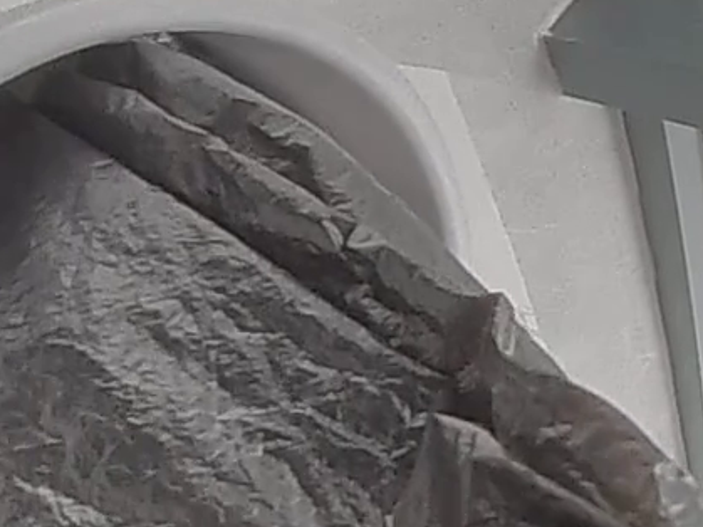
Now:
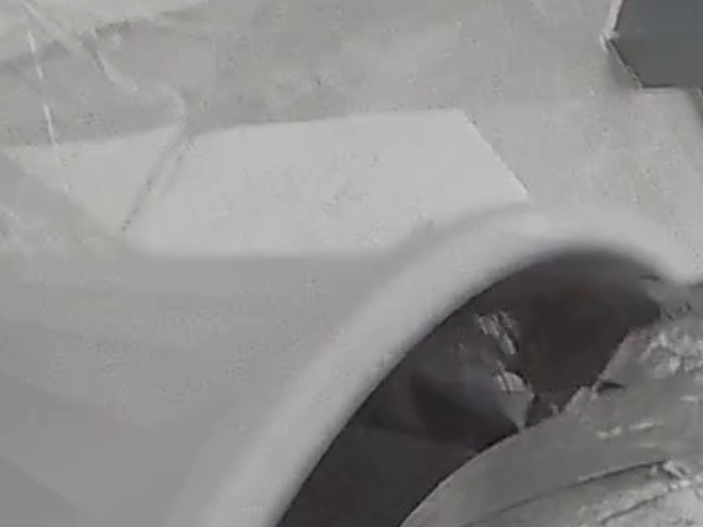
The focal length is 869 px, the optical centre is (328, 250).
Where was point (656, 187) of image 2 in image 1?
[546, 186]
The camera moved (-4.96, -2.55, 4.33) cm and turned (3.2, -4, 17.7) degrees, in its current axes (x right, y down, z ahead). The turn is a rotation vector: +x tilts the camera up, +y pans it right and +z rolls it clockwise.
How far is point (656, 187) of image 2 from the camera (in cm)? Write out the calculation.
Match in image 1: (546, 186)
Lens distortion: too large to triangulate
Depth ≈ 70.7 cm
